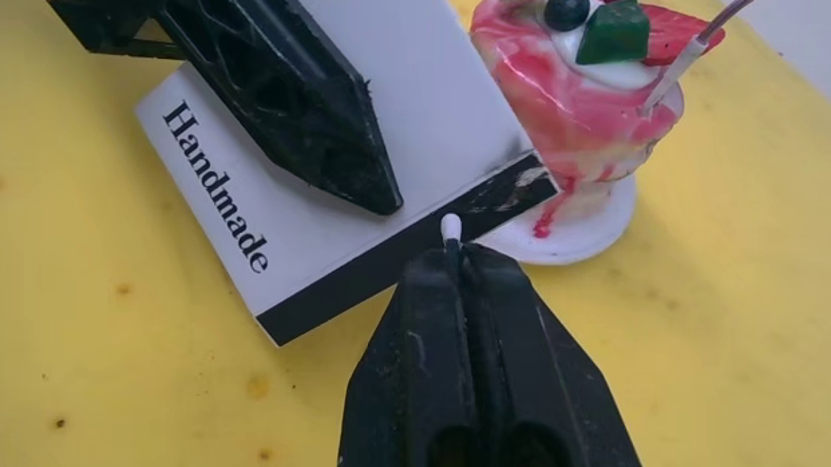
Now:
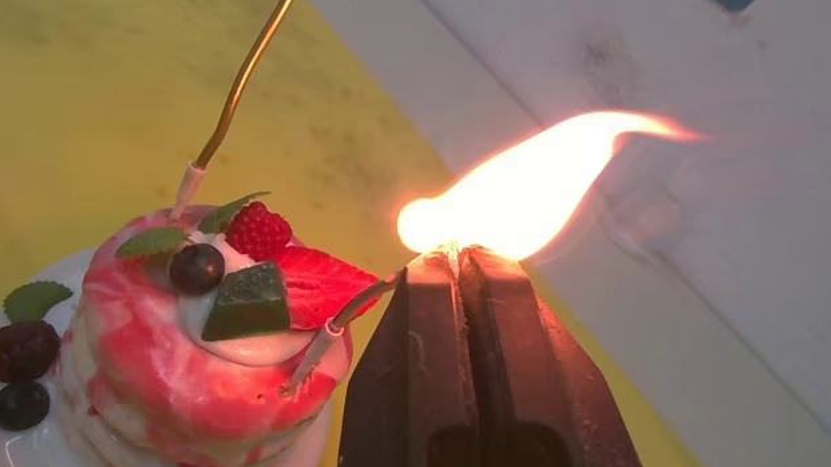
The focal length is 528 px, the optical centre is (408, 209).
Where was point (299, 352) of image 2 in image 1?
[650, 83]
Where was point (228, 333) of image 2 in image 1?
[596, 58]
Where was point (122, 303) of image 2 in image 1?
[508, 39]
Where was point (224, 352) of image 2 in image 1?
[593, 74]
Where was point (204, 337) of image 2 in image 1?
[577, 61]
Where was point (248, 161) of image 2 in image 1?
out of view
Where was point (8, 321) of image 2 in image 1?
hidden
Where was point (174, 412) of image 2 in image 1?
[557, 119]
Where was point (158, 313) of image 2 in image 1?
[538, 45]
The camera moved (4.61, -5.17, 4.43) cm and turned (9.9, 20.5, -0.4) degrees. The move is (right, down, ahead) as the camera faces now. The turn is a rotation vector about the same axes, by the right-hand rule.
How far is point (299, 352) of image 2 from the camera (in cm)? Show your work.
Match in image 1: (650, 83)
Lens distortion: small
Without the rotation = (650, 83) rotated by (-9.9, -20.5, 0.4) degrees = (443, 185)
Parallax in y = 185 - 352 = -167 px
Pixels from centre = 185 - 209 = -24 px
Depth = (focal length * move down - pixels from centre * move ahead) / parallax = (528 * (-5.17) - (-24) * 4.43) / (-167) = (-2729.76 - (-106.32)) / (-167) = -2623.44 / (-167) = 15.7 cm
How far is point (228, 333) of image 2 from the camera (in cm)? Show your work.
Match in image 1: (596, 58)
Lens distortion: small
Without the rotation = (596, 58) rotated by (-9.9, -20.5, 0.4) degrees = (397, 160)
Parallax in y = 160 - 333 = -173 px
Pixels from centre = 160 - 209 = -49 px
Depth = (focal length * move down - pixels from centre * move ahead) / parallax = (528 * (-5.17) - (-49) * 4.43) / (-173) = (-2729.76 - (-217.07)) / (-173) = -2512.69 / (-173) = 14.5 cm
